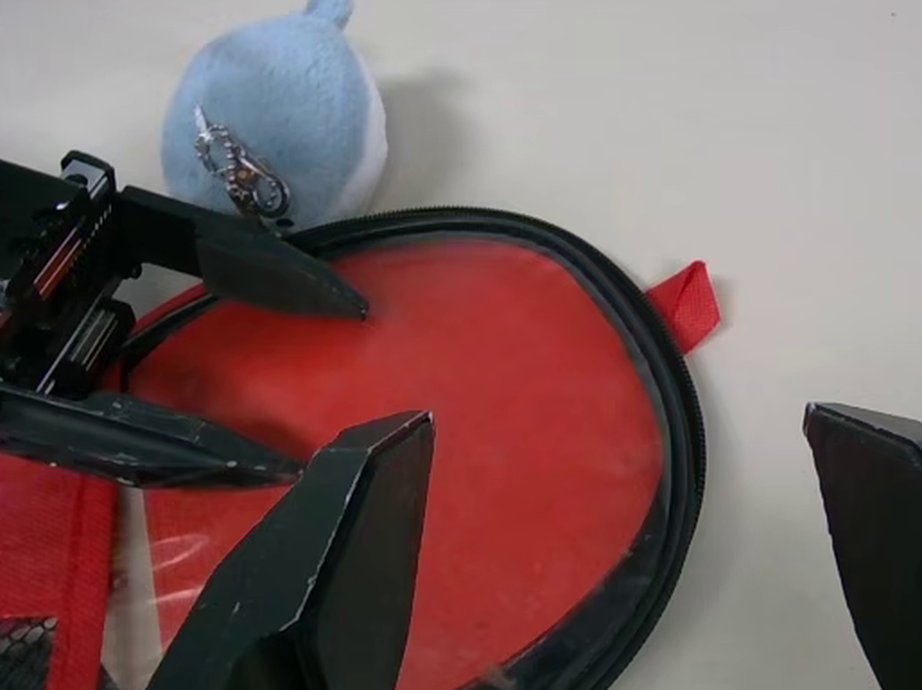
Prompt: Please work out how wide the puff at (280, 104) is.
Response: 6.9 centimeters

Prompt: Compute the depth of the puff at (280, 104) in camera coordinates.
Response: 21.1 centimeters

